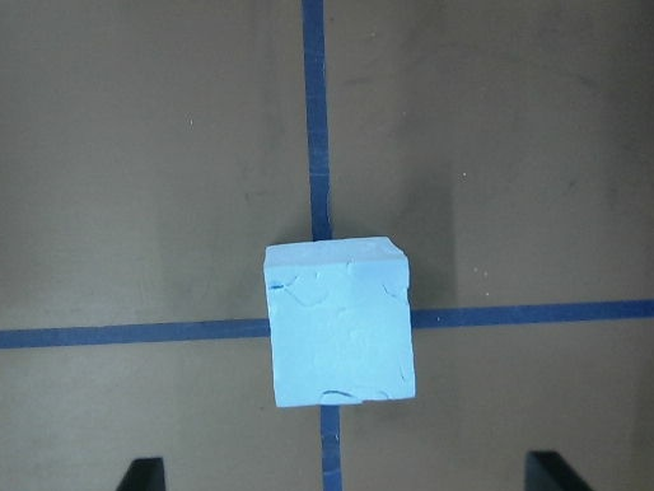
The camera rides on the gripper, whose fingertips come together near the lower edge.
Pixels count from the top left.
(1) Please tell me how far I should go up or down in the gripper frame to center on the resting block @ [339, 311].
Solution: up: 0.026 m
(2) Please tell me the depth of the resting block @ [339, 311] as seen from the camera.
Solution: roughly 0.244 m
